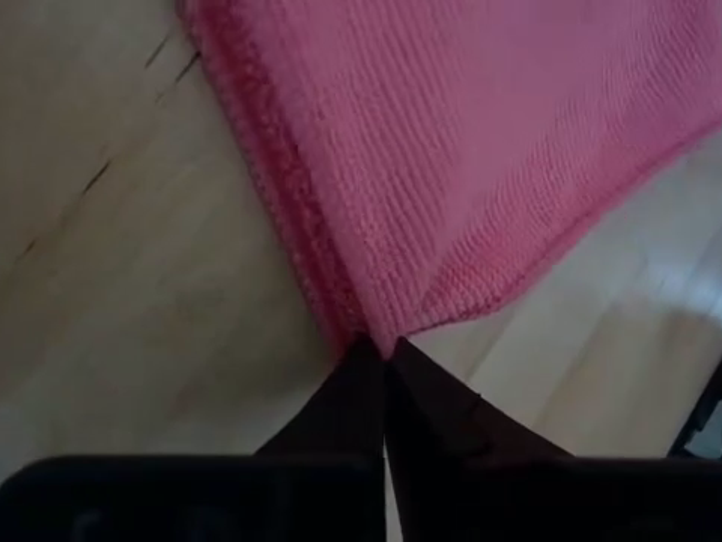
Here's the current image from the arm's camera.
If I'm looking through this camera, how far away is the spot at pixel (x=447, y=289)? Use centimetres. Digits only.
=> 11.9
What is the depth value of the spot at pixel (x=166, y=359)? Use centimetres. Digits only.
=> 8.3
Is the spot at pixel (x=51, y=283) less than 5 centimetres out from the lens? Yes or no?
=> No.
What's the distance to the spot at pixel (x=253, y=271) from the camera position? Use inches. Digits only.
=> 3.6
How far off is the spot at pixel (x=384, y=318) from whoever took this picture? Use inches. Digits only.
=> 4.2
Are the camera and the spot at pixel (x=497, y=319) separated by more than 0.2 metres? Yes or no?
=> No.
